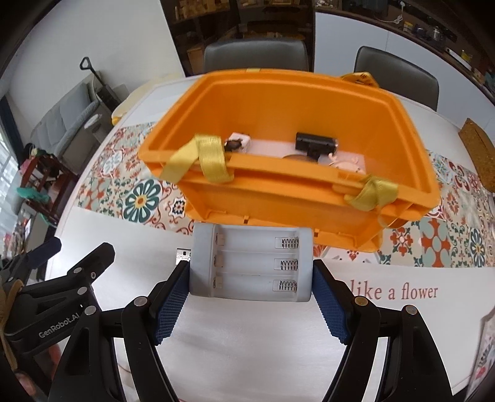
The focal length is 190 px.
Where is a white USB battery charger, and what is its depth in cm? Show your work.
Position in the image: (243, 263)
Opposite edges: (249, 300), (253, 226)
Span in pixels = sqrt((253 - 249)^2 + (300 - 226)^2) = 74 px
Real span ≈ 4.6 cm
Depth = focal length * real span / span in pixels = 190 * 4.6 / 74 = 11.8 cm
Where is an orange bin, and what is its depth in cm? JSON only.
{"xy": [274, 105], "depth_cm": 25.6}
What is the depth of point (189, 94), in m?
0.207
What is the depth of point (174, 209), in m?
0.301
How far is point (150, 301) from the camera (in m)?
0.073
